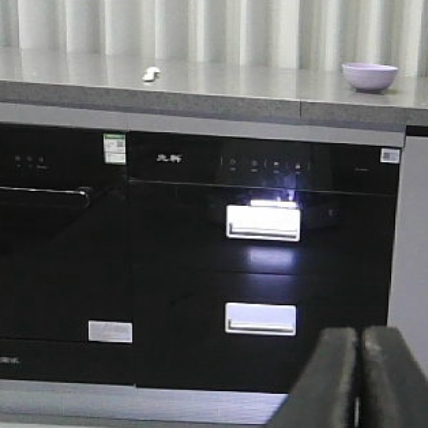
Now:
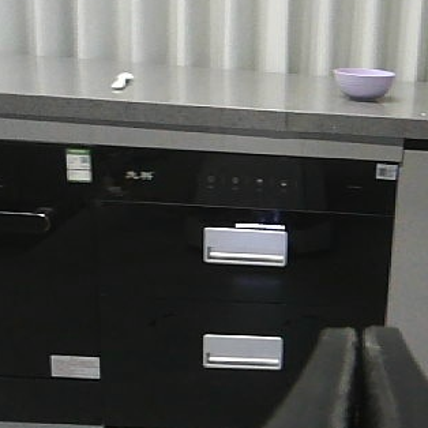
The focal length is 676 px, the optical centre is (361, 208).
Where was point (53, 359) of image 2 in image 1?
[90, 324]
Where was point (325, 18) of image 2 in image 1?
[333, 18]
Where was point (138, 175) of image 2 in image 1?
[167, 157]
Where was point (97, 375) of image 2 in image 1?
[129, 339]
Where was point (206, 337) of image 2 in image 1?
[228, 305]
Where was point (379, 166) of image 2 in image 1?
[383, 151]
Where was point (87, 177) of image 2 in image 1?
[123, 160]
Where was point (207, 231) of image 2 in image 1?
[229, 208]
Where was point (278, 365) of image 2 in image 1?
[292, 332]
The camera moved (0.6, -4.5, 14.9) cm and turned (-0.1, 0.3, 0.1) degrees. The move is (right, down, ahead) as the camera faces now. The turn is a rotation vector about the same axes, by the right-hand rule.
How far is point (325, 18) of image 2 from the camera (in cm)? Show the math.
Same point in image 1: (333, 18)
Lens distortion: small
Without the rotation = (333, 18) rotated by (0.1, -0.3, -0.1) degrees = (329, 17)
Disparity in x = 329 - 325 = 4 px, too small to triangulate
Depth: about 182.1 cm
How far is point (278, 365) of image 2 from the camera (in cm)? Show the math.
Same point in image 1: (292, 332)
Lens distortion: small
Without the rotation = (292, 332) rotated by (0.1, -0.3, -0.1) degrees = (289, 331)
Disparity in y = 331 - 365 = -34 px
Pixels from centre = 331 - 208 = 123 px
Depth = (focal length * move down - pixels from centre * move ahead) / disparity = (676 * (-4.5) - 123 * 14.9) / (-34) = (-3042 - 1832.7) / (-34) = -4874.7 / (-34) = 143.4 cm
